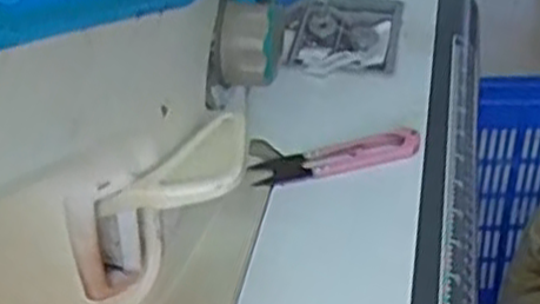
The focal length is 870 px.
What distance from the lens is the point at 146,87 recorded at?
0.322 meters

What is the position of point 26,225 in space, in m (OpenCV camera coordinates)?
(-0.098, 0.030, 0.358)

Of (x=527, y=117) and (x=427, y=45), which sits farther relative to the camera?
(x=527, y=117)

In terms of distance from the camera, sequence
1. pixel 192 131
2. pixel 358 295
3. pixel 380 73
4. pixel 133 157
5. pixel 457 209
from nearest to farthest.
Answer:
pixel 133 157, pixel 192 131, pixel 358 295, pixel 457 209, pixel 380 73

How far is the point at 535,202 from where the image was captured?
50.25 inches

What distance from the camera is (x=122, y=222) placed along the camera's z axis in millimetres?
367

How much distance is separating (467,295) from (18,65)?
0.268 m

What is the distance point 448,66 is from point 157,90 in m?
0.334

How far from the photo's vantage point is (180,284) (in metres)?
0.422

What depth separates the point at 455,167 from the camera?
507 mm

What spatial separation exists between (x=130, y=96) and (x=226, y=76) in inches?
3.70

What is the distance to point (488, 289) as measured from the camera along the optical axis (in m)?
1.314

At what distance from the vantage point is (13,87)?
248 mm

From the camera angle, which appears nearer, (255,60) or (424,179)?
(255,60)

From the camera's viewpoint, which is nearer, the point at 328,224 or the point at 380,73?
the point at 328,224

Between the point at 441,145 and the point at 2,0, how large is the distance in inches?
14.20

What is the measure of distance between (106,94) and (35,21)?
5.7 cm

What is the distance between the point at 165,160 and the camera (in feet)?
1.159

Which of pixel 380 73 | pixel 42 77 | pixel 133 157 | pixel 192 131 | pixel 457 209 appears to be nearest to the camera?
pixel 42 77

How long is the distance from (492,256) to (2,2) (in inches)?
46.00

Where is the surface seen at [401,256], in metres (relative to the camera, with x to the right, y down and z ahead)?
(0.068, 0.054, 0.447)

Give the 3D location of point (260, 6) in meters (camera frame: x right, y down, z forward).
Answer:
(-0.004, -0.065, 0.394)

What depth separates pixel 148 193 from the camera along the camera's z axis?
335 millimetres
